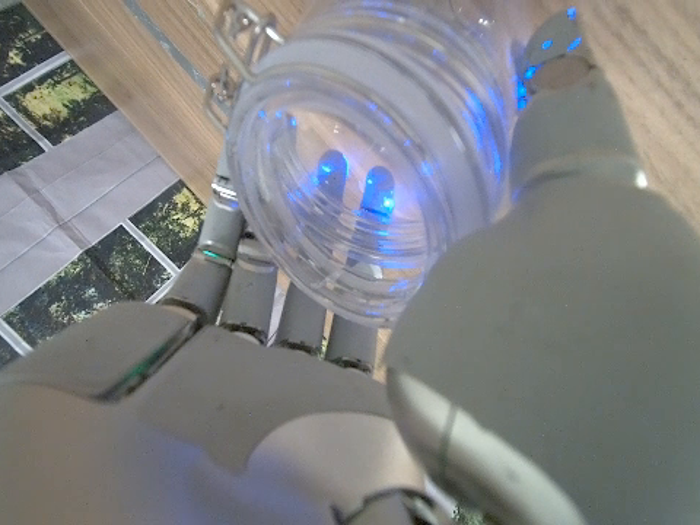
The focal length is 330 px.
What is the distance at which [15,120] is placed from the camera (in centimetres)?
47.3

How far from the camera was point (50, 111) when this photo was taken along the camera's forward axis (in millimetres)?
497

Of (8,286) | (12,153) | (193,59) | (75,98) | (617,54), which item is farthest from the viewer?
(75,98)

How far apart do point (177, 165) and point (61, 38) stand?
25.6 cm

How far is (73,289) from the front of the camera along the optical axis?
0.437m

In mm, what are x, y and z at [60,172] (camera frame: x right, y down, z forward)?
(-443, -127, 473)

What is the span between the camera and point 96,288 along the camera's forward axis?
449 mm

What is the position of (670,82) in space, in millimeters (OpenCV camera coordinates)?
(125, -65, 140)

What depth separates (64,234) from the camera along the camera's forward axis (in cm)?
45.2

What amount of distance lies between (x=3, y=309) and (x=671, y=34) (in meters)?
0.652

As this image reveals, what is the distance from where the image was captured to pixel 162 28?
0.317m

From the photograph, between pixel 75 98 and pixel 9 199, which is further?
pixel 75 98

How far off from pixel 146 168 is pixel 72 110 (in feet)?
0.466

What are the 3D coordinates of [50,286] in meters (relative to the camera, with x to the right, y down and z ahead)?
(-0.420, 0.031, 0.427)

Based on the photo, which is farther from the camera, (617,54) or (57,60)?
(57,60)

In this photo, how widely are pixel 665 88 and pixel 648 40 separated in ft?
0.063

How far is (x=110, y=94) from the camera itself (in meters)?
0.502

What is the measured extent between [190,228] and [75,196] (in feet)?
0.550

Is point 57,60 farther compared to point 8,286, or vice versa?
point 57,60

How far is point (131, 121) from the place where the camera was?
1.679 feet

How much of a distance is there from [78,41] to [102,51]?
0.242ft

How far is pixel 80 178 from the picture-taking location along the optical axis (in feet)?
1.584

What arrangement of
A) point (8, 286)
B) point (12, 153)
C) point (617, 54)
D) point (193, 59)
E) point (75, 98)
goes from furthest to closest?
point (75, 98) > point (12, 153) > point (8, 286) > point (193, 59) > point (617, 54)
